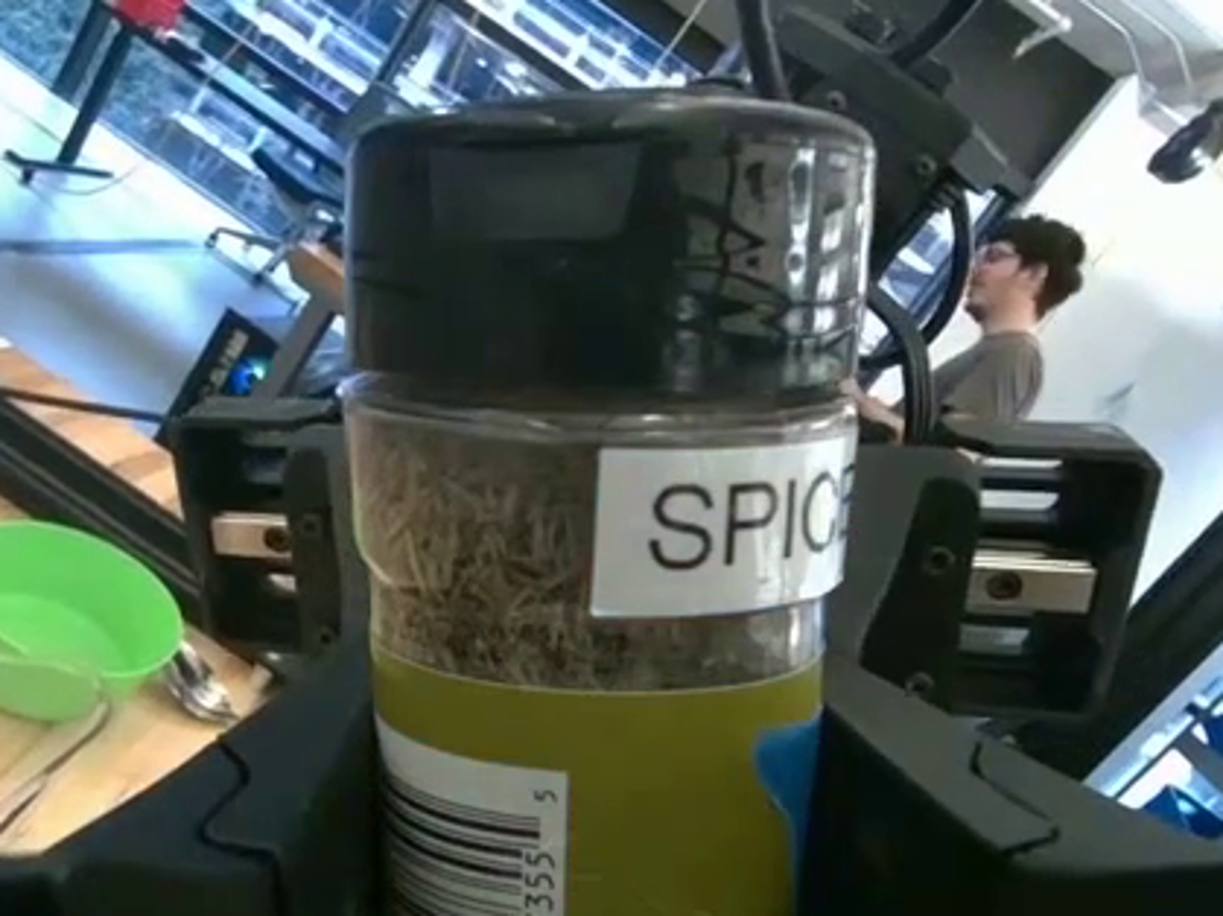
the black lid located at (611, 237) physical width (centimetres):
2.0
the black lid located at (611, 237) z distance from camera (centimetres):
6.4
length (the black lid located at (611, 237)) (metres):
0.039
